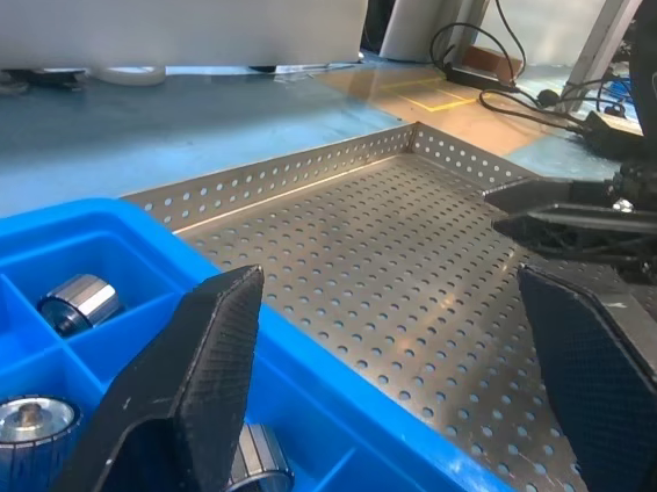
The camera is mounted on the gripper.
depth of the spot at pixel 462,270 36.3 centimetres.
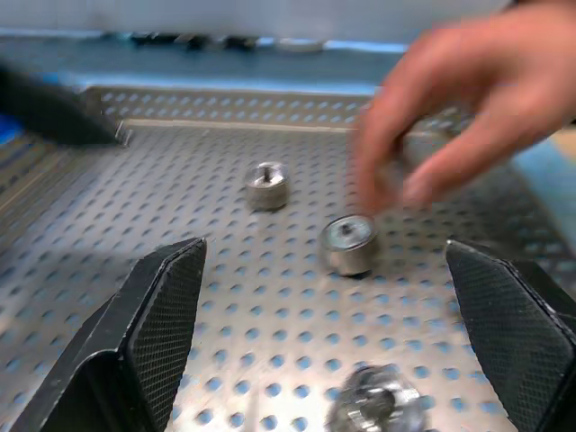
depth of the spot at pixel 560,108 14.9 centimetres.
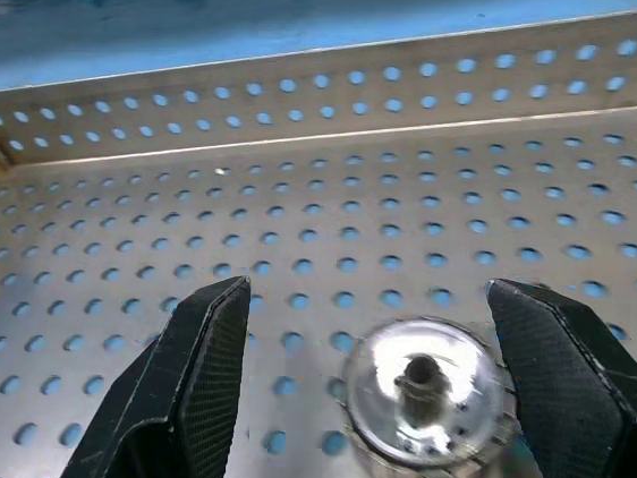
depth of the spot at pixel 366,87 19.5 centimetres.
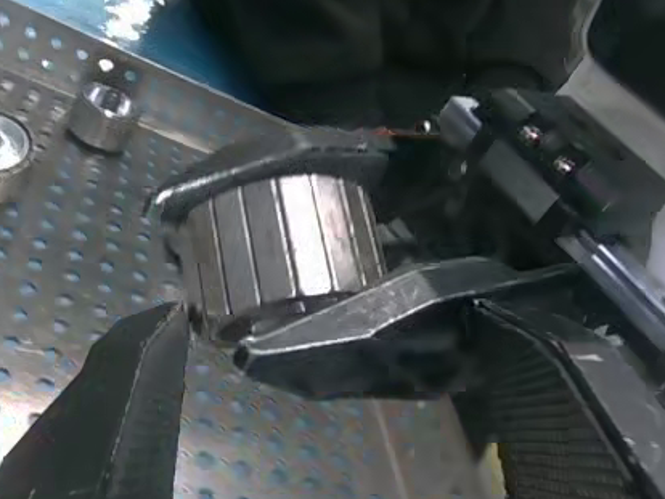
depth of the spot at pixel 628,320 12.9 centimetres.
